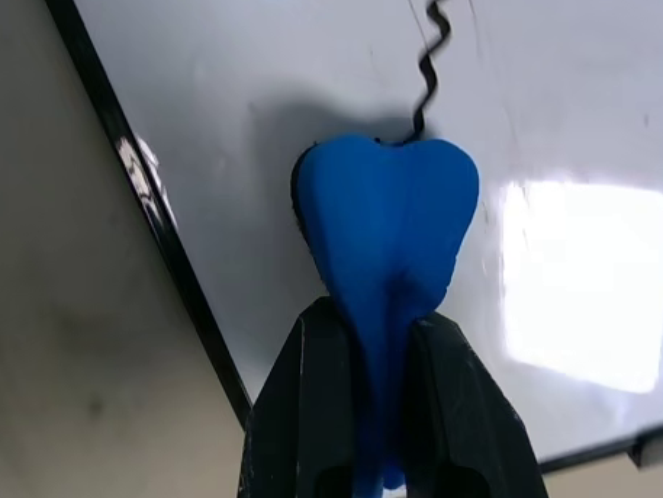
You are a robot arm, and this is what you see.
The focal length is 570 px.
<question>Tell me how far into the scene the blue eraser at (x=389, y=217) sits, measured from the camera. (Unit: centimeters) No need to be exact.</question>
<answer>11 cm</answer>
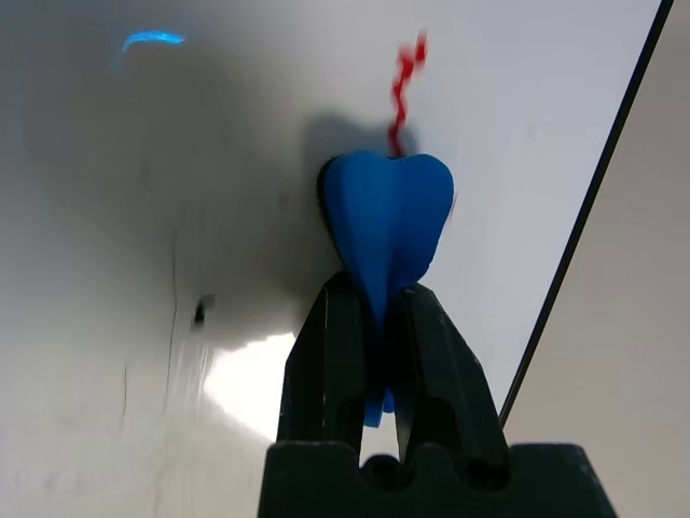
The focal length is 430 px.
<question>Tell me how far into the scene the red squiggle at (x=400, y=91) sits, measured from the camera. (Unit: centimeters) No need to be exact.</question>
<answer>12 cm</answer>
